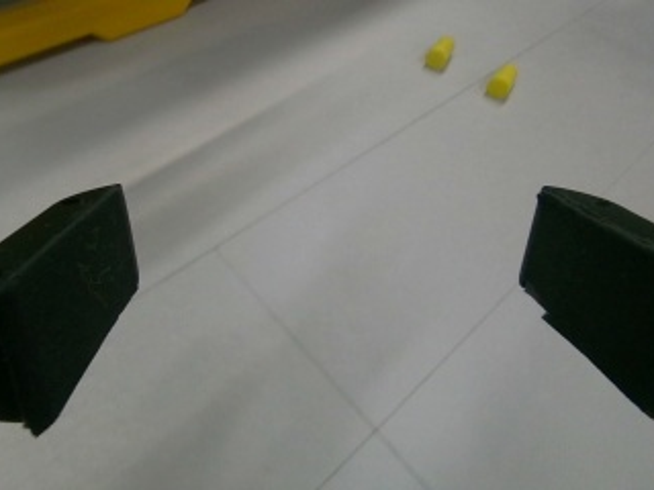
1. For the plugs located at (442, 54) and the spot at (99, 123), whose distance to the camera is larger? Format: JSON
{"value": "plugs located at (442, 54)"}
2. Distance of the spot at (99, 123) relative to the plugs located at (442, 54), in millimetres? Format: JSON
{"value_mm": 191}
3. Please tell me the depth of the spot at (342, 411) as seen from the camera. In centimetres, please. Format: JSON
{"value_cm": 15.2}
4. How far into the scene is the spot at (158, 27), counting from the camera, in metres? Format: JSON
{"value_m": 0.254}
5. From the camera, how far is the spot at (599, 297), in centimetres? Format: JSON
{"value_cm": 7.9}
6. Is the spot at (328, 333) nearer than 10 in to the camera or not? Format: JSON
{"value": true}
